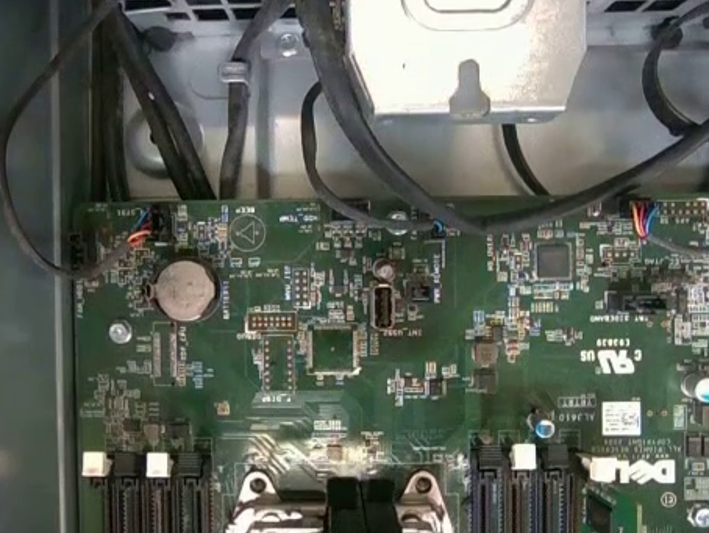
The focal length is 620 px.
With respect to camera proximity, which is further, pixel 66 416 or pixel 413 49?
pixel 66 416

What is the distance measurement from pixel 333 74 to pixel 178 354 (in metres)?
0.115

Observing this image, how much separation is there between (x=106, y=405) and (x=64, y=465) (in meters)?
0.023

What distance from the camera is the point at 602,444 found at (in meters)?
0.211

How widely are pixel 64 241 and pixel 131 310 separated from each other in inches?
1.24

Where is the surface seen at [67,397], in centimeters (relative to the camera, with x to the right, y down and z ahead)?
(-9.7, 4.4, 20.4)

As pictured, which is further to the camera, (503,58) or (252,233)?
(252,233)

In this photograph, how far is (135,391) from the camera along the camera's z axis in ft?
0.682

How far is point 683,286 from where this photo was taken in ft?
0.690

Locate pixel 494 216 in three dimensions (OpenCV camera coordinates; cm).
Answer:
(4.4, -1.6, 19.7)

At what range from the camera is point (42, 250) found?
19.1 centimetres

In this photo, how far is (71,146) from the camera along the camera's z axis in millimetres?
207

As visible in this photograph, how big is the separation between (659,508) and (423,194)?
0.139 m

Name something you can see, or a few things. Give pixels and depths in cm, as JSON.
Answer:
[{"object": "green motherboard", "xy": [361, 335], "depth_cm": 20.9}]

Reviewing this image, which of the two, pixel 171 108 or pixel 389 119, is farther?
pixel 171 108

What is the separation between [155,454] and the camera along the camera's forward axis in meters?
0.191

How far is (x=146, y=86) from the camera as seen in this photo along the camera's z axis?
0.696 ft

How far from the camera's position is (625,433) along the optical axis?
0.690ft
